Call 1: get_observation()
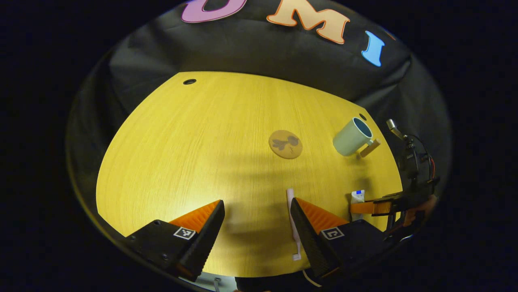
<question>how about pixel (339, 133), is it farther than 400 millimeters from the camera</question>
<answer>no</answer>
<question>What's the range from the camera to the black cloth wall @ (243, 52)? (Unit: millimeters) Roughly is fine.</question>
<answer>Estimated at 399 millimeters.</answer>
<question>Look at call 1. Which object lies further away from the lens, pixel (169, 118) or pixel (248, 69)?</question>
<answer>Pixel (248, 69).</answer>
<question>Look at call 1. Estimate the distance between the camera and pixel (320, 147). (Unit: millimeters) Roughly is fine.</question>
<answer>Around 301 millimeters.</answer>
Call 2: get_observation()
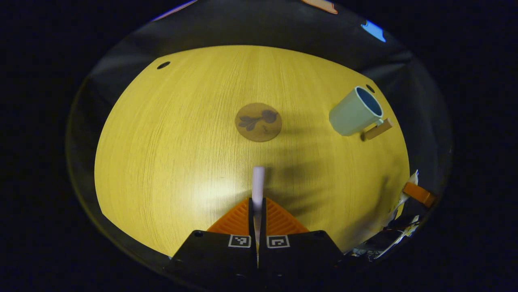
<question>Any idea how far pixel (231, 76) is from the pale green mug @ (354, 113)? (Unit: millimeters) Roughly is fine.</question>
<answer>~258 millimeters</answer>
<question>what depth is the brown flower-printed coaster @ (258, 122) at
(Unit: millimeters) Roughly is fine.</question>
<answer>Roughly 205 millimeters.</answer>
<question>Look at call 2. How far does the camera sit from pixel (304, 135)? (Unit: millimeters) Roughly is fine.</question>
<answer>Maybe 210 millimeters.</answer>
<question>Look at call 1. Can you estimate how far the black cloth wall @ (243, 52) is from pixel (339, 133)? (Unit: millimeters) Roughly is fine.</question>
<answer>Approximately 510 millimeters.</answer>
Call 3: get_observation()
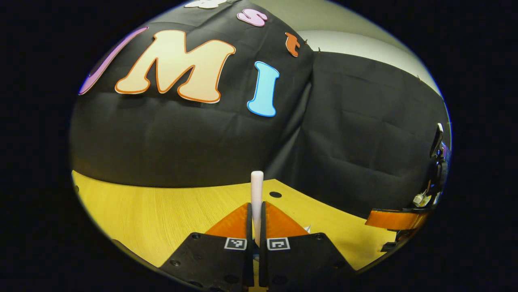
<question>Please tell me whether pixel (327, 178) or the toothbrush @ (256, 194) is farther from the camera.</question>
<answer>Pixel (327, 178) sits farther back.</answer>
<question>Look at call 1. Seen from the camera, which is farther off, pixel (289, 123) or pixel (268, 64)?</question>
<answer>It's pixel (268, 64).</answer>
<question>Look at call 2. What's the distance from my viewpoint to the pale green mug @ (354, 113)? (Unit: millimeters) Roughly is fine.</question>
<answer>Looks like 164 millimeters.</answer>
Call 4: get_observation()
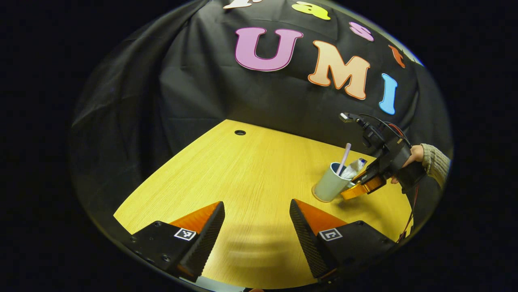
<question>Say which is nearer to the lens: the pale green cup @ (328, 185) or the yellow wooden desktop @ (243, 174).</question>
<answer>The pale green cup, it seems.</answer>
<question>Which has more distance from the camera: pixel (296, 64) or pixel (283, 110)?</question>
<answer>Pixel (283, 110) is deeper.</answer>
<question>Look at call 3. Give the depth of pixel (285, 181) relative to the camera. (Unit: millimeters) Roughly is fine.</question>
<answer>Roughly 801 millimeters.</answer>
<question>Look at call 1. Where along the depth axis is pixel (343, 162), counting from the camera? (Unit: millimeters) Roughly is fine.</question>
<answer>About 289 millimeters.</answer>
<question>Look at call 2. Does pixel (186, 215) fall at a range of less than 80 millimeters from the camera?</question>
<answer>no</answer>
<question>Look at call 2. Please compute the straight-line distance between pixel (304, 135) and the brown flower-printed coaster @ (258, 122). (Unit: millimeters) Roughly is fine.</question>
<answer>My estimate is 82 millimeters.</answer>
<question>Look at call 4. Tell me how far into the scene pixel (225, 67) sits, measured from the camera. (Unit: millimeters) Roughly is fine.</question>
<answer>Roughly 478 millimeters from the viewpoint.</answer>
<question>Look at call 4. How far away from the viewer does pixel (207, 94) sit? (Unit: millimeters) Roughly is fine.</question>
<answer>That's 556 millimeters.</answer>
